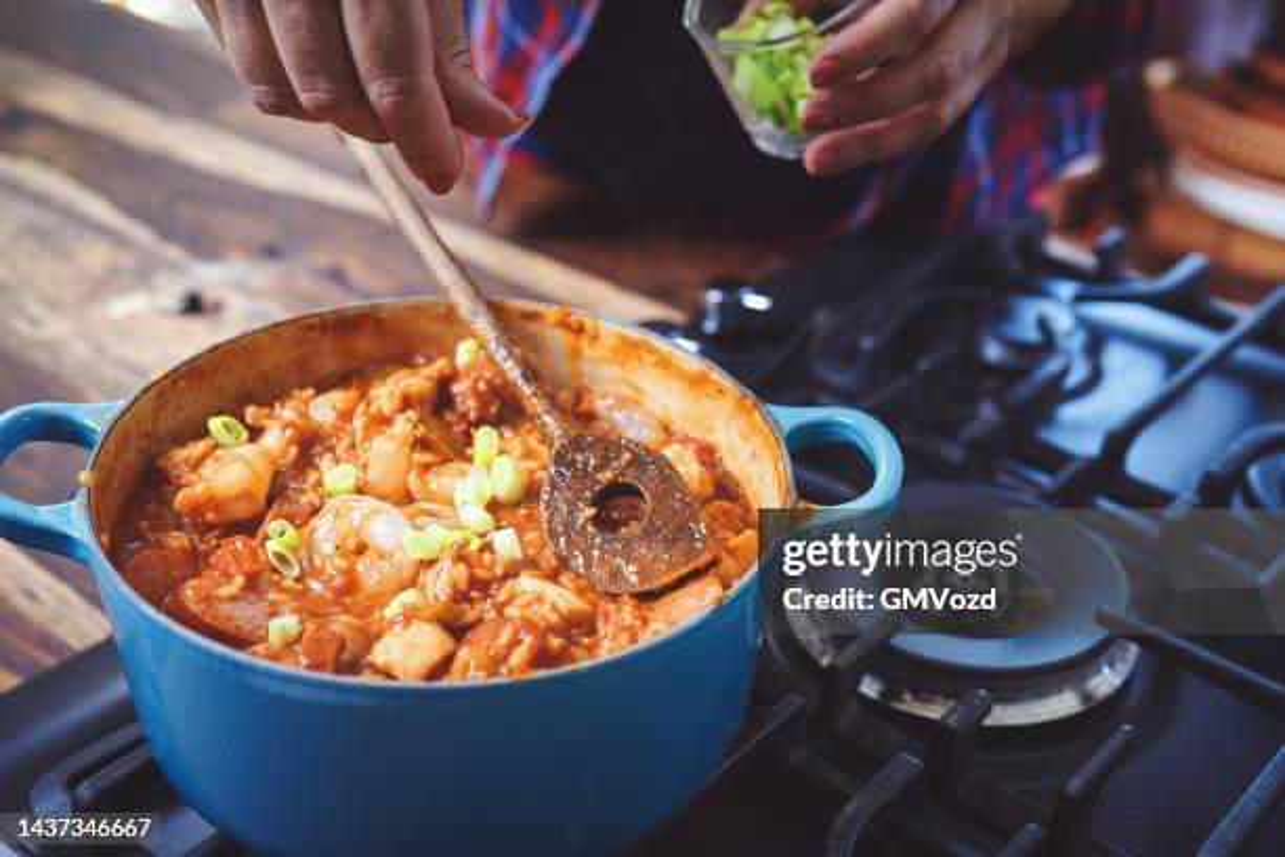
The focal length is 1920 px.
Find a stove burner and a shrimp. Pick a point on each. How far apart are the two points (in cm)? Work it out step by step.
Stove burner: at (1006, 660), depth ~ 75.1 cm
Shrimp: at (234, 477), depth ~ 74.0 cm
Difference across the image ~ 30.8 cm
Depth difference = 75.1 - 74.0 = 1.1 cm
Distance = sqrt(difference across the image**2 + depth difference**2) = sqrt(30.8**2 + 1.1**2) = 30.8 cm
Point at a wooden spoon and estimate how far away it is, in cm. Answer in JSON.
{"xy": [584, 471], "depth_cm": 75.0}
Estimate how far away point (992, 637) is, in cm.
76.2
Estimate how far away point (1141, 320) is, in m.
1.024
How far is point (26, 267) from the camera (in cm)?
107.4
